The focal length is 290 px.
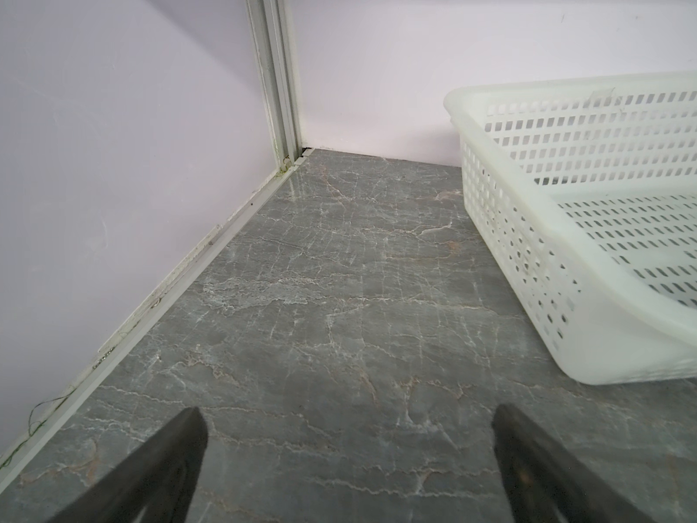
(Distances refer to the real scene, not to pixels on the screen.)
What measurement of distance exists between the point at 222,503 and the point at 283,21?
46.9 cm

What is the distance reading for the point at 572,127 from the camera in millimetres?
296

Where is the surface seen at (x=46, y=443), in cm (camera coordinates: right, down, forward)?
(-18.7, 10.5, 17.9)

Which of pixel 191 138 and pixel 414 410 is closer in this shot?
pixel 414 410

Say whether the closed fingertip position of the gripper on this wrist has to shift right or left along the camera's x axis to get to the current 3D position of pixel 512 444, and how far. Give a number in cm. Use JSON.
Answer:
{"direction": "right", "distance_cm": 5.0}

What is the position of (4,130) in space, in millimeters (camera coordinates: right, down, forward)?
(-224, -80, 185)

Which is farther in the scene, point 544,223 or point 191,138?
point 191,138

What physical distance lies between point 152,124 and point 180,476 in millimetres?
299

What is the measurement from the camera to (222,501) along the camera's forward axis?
15.6 cm

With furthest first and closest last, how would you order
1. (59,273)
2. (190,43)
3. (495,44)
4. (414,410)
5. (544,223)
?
(495,44), (190,43), (59,273), (414,410), (544,223)

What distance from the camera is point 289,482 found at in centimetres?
16.1

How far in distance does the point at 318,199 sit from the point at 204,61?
0.18 metres

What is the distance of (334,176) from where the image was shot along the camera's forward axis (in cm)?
39.0

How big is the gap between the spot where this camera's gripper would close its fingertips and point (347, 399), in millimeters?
102

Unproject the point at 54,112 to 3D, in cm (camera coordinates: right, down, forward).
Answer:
(-21.3, -10.1, 20.7)

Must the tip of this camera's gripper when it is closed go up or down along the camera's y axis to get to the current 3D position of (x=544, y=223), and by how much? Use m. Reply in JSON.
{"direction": "up", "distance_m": 0.066}

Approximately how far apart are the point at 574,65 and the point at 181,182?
44.9 centimetres

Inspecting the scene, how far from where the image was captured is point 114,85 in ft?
0.78

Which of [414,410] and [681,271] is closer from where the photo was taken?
[414,410]

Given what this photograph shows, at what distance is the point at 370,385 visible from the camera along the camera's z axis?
0.644ft

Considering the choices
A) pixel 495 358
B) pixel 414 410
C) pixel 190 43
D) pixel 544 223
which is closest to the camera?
pixel 544 223

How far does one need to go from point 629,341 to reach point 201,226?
1.262 ft

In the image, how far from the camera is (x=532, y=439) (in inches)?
3.06

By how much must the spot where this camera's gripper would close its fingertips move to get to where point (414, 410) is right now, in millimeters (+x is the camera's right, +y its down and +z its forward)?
(44, 37, 90)

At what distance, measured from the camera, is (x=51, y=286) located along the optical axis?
22.5cm

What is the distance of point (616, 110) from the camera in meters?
0.29

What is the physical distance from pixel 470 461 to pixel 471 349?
0.224ft
